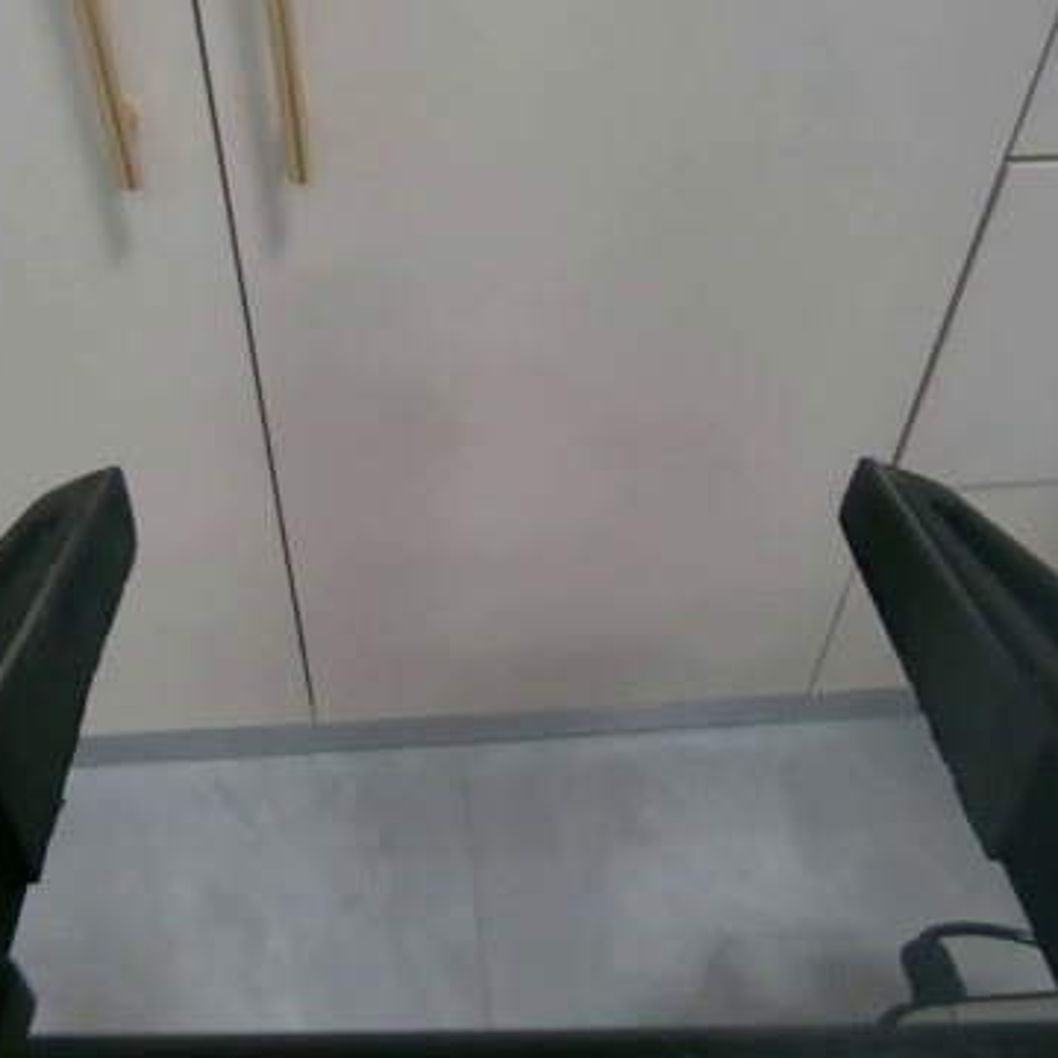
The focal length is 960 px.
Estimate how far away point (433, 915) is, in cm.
78.1
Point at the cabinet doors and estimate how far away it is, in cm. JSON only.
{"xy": [603, 351], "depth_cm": 55.5}
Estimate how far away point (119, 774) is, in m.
0.88
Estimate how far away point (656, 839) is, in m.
0.84
